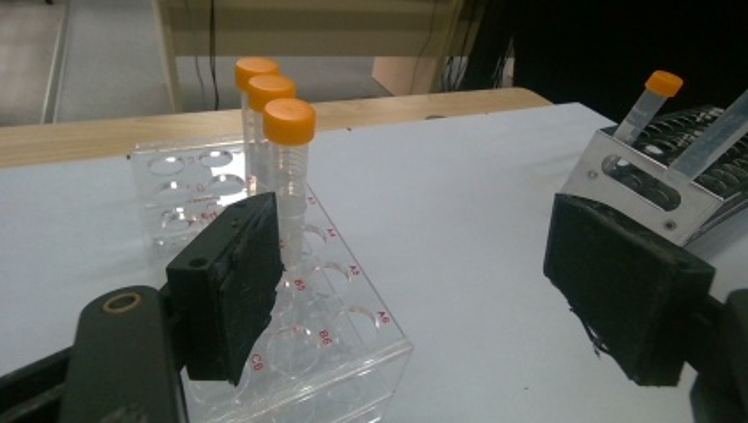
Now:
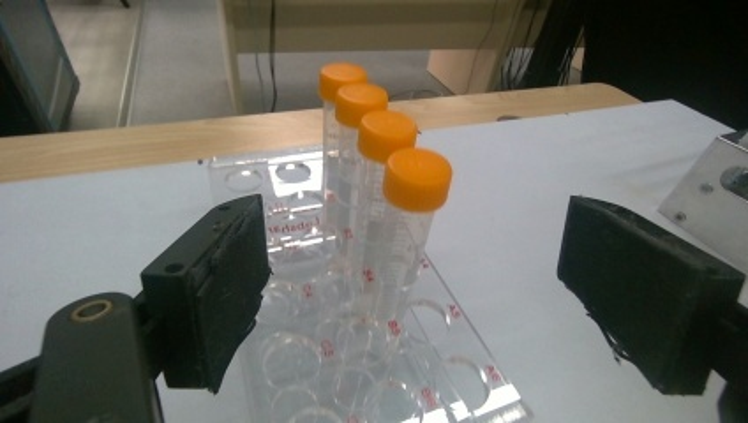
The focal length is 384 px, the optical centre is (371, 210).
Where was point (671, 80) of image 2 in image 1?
[586, 87]
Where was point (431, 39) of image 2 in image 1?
[373, 46]
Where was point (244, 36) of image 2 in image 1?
[182, 38]
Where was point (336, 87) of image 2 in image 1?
[248, 77]
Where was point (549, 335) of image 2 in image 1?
[457, 302]
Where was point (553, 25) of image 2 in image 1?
[485, 36]
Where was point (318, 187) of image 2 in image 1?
[241, 172]
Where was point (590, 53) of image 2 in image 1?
[518, 63]
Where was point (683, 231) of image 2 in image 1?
hidden
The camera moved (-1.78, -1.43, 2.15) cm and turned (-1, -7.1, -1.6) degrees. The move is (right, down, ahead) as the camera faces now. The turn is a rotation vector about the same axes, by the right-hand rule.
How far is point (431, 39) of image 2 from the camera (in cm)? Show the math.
Match in image 1: (373, 46)
Lens distortion: small
With the camera's turn undone = (373, 46) rotated by (1, 7.1, 1.6) degrees = (426, 37)
Shift in x = 426 − 431 = -5 px, too small to triangulate
Depth by eye ≈ 153.5 cm
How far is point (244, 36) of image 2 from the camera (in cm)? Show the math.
Match in image 1: (182, 38)
Lens distortion: small
With the camera's turn undone = (182, 38) rotated by (1, 7.1, 1.6) degrees = (241, 34)
Shift in x = 241 − 244 = -3 px, too small to triangulate
Depth by eye ≈ 130.6 cm
